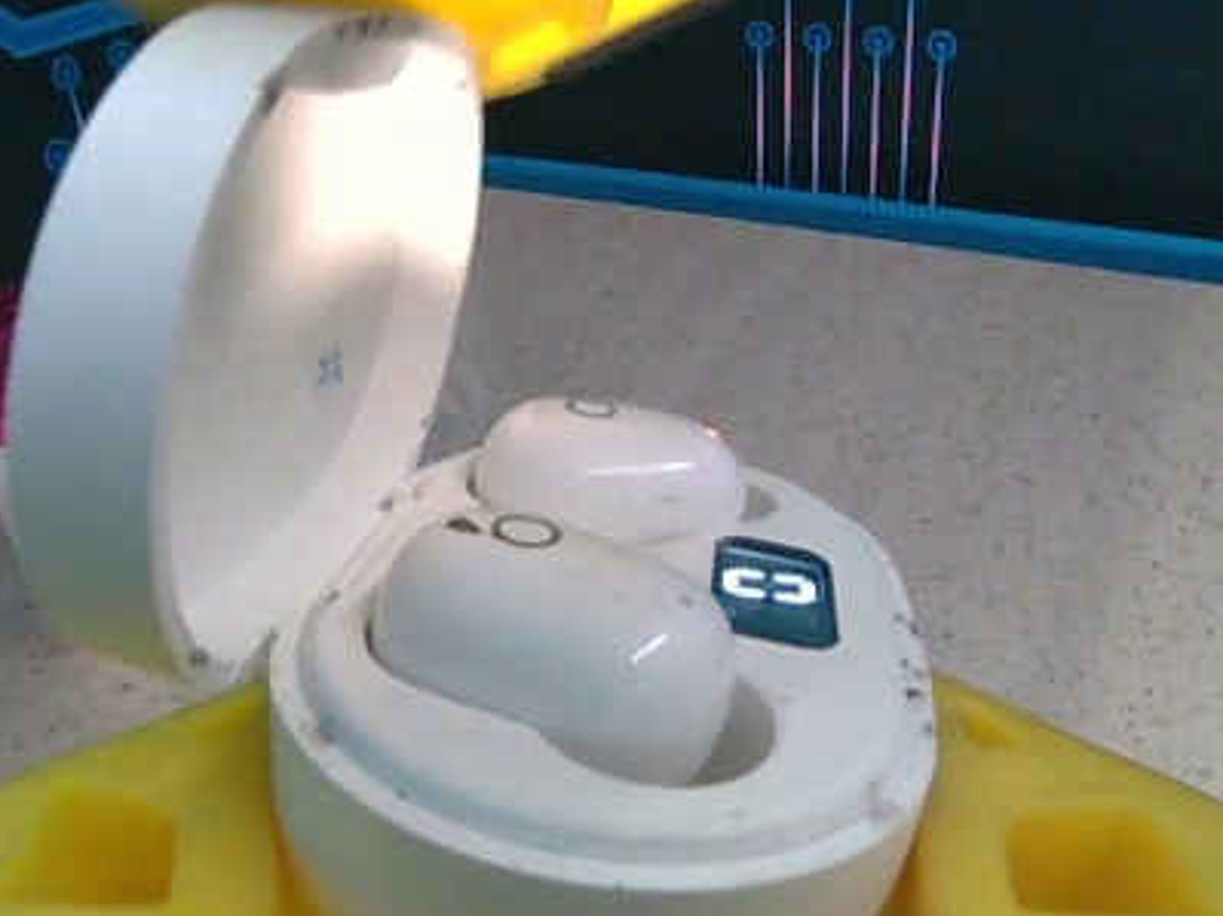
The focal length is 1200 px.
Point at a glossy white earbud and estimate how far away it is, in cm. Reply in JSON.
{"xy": [559, 629], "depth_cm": 6.2}
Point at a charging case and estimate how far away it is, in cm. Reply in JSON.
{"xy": [243, 283], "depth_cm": 7.6}
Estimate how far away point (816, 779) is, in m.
0.059
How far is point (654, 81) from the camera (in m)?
0.777
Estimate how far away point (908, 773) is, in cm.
6.2
